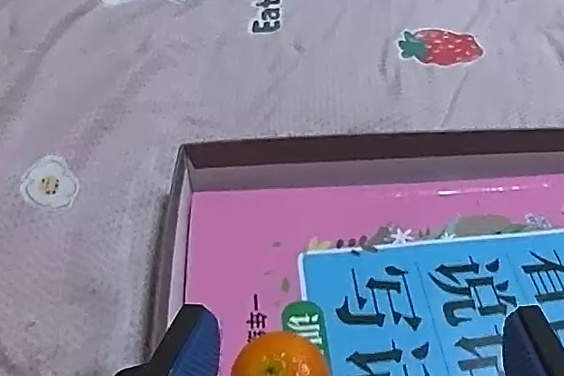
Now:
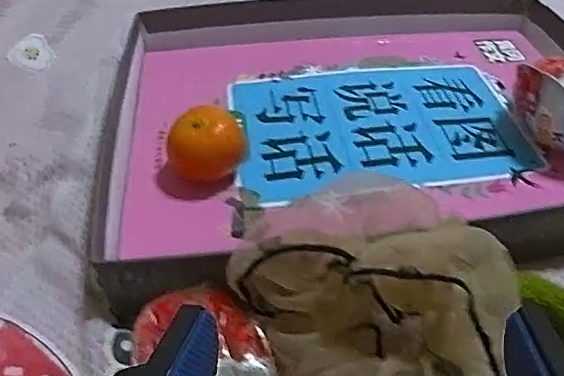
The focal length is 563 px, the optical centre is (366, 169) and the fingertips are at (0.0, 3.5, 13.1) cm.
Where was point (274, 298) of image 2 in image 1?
out of view
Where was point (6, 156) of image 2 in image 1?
[24, 343]
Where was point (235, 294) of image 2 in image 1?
out of view
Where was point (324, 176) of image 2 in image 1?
out of view
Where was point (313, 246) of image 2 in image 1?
out of view
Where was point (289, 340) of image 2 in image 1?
out of view
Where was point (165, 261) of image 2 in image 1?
out of view
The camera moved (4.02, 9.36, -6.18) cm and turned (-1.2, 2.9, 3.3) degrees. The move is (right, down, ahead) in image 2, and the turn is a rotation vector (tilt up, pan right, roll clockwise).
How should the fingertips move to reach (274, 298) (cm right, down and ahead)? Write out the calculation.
Same point in image 1: out of view, so can't triangulate
Estimated depth ≈ 19.0 cm
Right of the camera ≈ -3.2 cm
Down from the camera ≈ 4.5 cm
From the fingertips = (right, down, depth) − fingertips = (-3.2, 4.5, 19.0) − (0.0, 3.5, 13.1) = (-3.2, 1.0, 5.9) cm
Would closing now pinch that exact spot? no
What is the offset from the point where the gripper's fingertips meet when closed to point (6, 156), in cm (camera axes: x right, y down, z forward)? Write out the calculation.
Same point in image 1: (24, 343)
Lens distortion: too large to triangulate
Estimated depth ≈ 27.3 cm
Right of the camera ≈ -20.5 cm
Down from the camera ≈ -0.7 cm
From the fingertips = (right, down, depth) − fingertips = (-20.5, -0.7, 27.3) − (0.0, 3.5, 13.1) = (-20.5, -4.2, 14.2) cm
Would closing now pinch that exact spot? no
